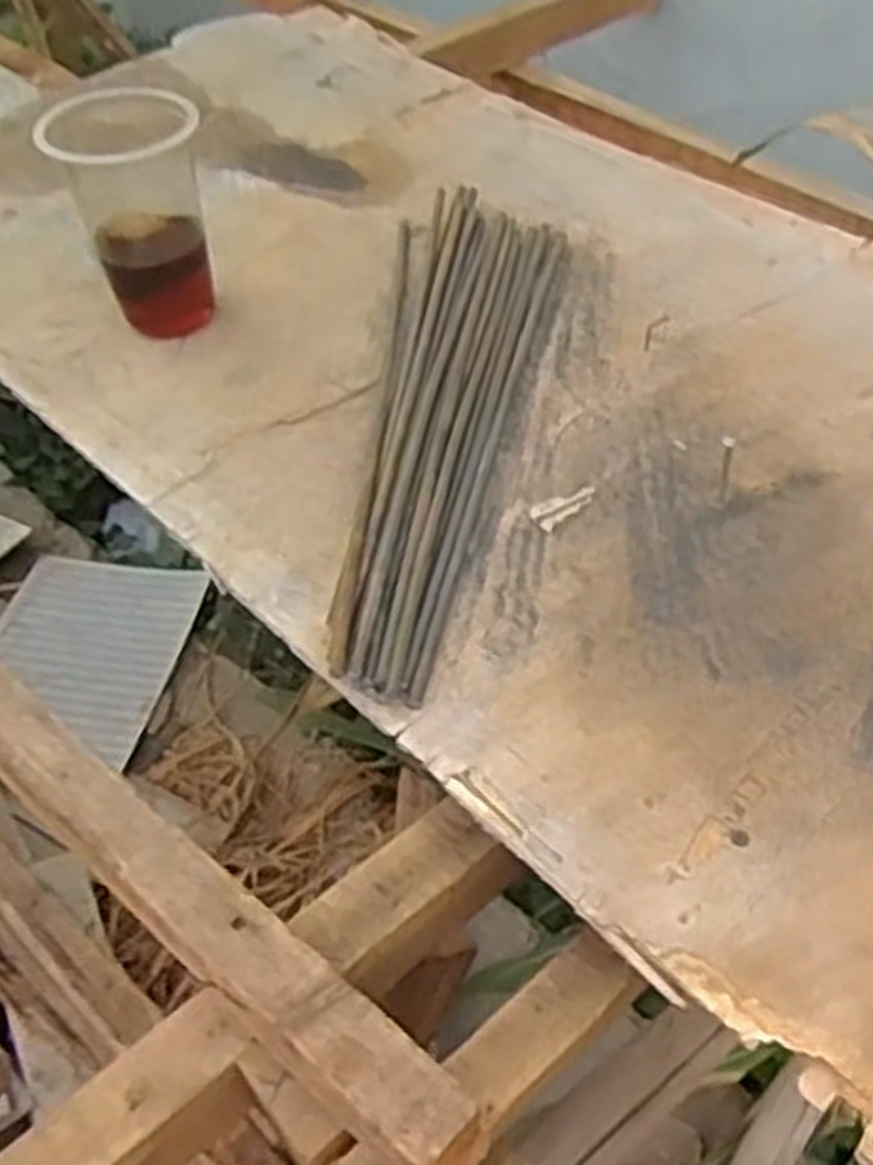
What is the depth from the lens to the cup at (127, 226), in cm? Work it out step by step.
Edges: (123, 86), (143, 336)
Actual size parallel to the image plane ≈ 15.7 cm
Apparent size = √((143 − 123)² + (336 − 86)²) = 251 px
Focal length ≈ 1150 px
Depth = focal length × actual size ÷ apparent size = 1150 × 15.7 ÷ 251 = 71.9 cm
